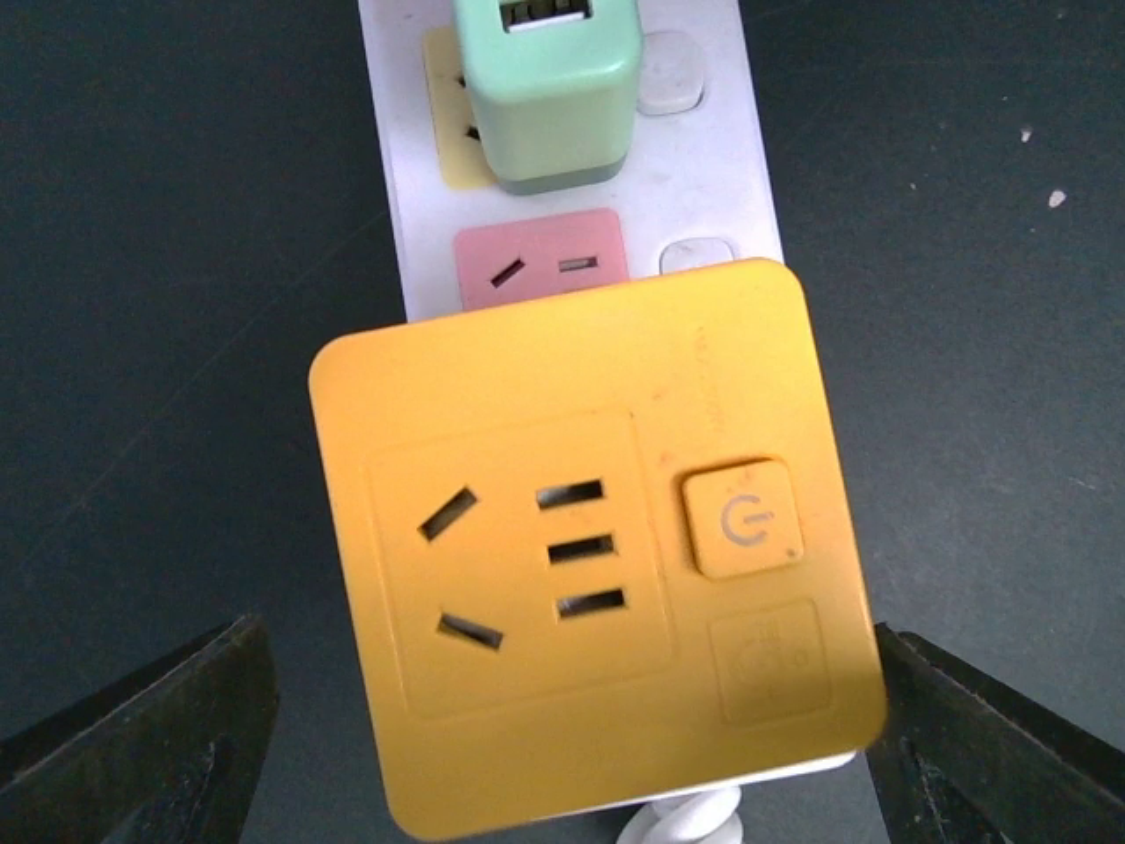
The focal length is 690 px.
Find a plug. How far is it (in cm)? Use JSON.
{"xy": [552, 65], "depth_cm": 9.4}
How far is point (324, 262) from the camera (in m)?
0.17
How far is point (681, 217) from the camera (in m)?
0.14
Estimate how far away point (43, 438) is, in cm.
16.5
